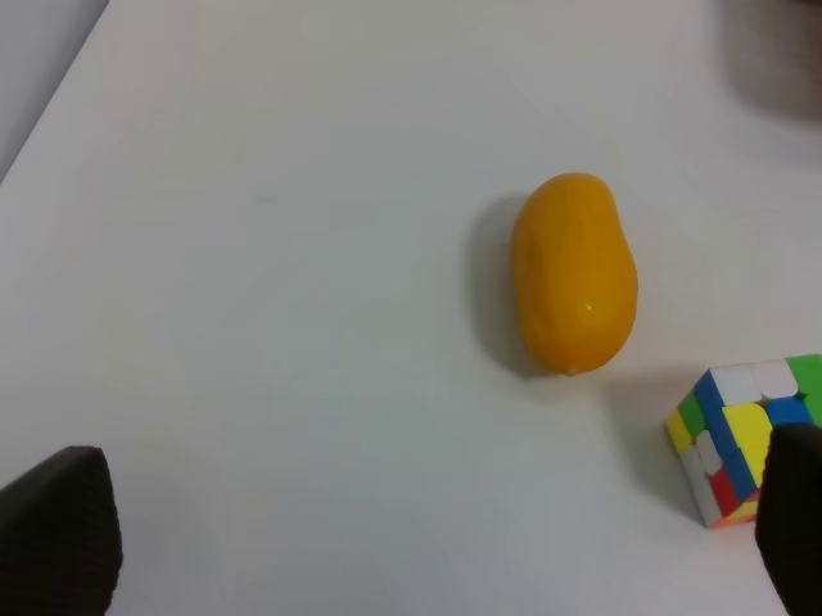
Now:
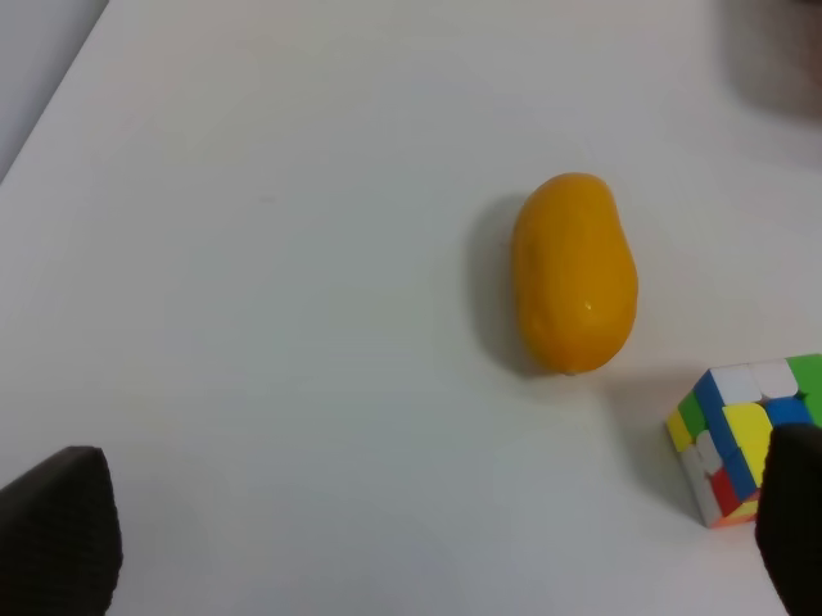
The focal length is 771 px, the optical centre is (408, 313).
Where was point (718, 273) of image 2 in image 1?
out of view
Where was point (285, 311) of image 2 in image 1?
out of view
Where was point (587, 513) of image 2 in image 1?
out of view
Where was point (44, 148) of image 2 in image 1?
out of view
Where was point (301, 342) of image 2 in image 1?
out of view
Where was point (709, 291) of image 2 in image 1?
out of view
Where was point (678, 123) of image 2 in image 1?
out of view
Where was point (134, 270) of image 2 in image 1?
out of view
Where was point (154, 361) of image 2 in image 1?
out of view
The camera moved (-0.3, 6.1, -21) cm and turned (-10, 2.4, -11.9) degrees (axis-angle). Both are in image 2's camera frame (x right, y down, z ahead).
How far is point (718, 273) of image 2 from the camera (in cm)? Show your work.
Same point in image 1: out of view, so can't triangulate
Estimated depth ~ 37.7 cm
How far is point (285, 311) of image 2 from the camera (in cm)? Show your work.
Same point in image 1: out of view, so can't triangulate
Estimated depth ~ 37.5 cm
